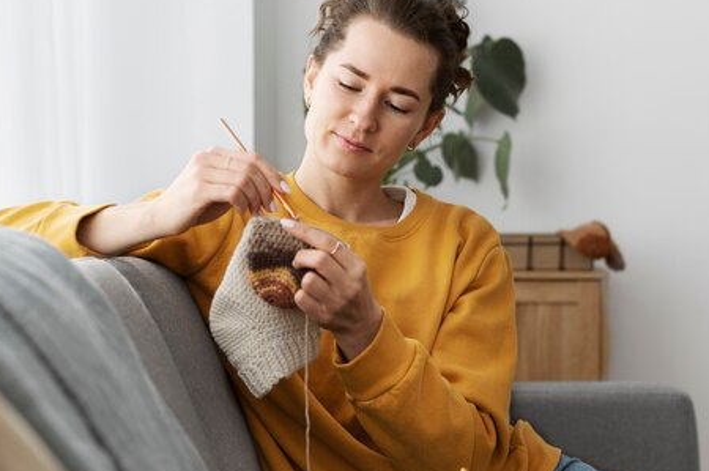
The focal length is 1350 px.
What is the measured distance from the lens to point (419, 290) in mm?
1787

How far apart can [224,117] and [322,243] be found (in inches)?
78.1

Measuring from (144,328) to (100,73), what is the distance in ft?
5.27

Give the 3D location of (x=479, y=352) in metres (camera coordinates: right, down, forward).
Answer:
(0.16, 0.15, 1.77)

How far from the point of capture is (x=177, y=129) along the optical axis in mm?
3213

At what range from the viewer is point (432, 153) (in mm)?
3771

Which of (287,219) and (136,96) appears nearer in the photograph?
(287,219)

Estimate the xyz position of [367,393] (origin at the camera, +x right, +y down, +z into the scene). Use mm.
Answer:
(15, 178, 1535)

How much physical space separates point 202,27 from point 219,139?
0.29 metres

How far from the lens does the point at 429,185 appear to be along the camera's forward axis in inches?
142

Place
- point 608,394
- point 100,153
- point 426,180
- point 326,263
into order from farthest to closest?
point 426,180
point 100,153
point 608,394
point 326,263

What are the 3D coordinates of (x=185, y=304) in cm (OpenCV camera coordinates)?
(-21, 8, 165)

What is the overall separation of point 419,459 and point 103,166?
61.6 inches

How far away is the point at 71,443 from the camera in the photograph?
0.85 m

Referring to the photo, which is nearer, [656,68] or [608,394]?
[608,394]

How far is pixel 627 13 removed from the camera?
3731mm

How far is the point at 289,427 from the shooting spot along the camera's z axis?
1.71m

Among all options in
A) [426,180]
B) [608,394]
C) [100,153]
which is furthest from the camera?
[426,180]

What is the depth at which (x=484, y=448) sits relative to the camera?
1.67 m

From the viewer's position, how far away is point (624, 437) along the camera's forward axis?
2195mm

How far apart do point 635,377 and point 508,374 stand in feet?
6.89

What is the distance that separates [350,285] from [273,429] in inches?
13.5

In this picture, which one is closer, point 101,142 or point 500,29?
point 101,142
